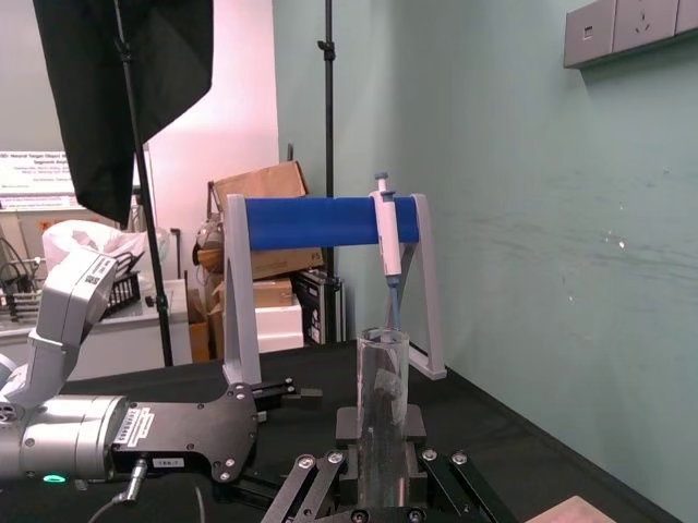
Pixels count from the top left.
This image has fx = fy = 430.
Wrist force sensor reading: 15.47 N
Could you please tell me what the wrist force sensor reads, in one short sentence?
The wrist force sensor reads 15.47 N.
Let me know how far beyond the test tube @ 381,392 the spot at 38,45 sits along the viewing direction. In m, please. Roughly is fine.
about 2.0 metres
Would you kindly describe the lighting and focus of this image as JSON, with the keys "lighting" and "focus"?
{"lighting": "bright indoor lighting", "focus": "mostly clear, slightly soft"}
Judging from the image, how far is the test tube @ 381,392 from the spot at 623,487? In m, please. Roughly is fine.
about 0.4 metres
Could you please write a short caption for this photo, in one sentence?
A robot arm works at a black-covered table with a pipette hanging on a stand and a clear cylinder in front.
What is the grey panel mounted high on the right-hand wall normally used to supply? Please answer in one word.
Electricity
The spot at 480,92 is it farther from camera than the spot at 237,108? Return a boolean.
false
